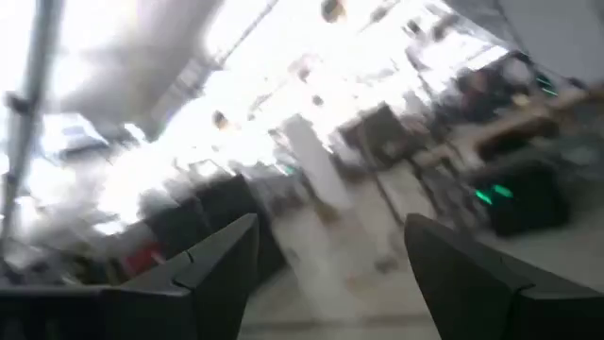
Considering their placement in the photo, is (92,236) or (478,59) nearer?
(478,59)

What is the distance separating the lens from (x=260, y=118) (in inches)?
138.22

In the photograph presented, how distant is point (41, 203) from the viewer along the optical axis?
366.0 centimetres

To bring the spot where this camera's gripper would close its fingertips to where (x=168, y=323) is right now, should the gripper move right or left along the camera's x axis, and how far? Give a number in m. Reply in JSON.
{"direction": "left", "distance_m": 0.033}

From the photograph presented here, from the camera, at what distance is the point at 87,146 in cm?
371.4

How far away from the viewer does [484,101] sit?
305.3cm

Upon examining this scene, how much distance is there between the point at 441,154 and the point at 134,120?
3668 millimetres

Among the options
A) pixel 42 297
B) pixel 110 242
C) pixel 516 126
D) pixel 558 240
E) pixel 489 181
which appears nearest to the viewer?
pixel 42 297

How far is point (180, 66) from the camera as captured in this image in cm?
354.6

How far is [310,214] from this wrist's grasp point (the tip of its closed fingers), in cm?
321.7

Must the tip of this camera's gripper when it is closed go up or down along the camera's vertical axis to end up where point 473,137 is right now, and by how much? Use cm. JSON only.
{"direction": "up", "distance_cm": 38.0}

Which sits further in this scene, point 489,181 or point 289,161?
point 289,161

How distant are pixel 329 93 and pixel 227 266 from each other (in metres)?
3.397

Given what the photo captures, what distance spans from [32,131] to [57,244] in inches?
55.37

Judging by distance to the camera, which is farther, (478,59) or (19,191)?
(19,191)

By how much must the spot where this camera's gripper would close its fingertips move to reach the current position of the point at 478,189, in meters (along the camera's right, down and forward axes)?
(1.368, 0.106, 2.305)

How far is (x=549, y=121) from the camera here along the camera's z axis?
9.250ft

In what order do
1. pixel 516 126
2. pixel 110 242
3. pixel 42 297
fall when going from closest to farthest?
pixel 42 297 → pixel 516 126 → pixel 110 242

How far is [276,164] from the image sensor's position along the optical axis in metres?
3.431

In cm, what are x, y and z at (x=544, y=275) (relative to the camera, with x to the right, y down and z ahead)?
(5.0, 2.1, 6.3)

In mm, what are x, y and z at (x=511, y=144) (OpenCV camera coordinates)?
(1971, -280, 2888)

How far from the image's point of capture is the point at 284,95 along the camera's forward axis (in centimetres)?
345.1

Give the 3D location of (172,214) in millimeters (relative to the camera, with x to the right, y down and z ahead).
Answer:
(-1111, 335, 2460)

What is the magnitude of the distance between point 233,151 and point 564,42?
12.137ft

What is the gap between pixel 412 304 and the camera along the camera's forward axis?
2.209 meters

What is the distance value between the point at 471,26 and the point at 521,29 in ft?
1.791

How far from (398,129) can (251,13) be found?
211.1 cm
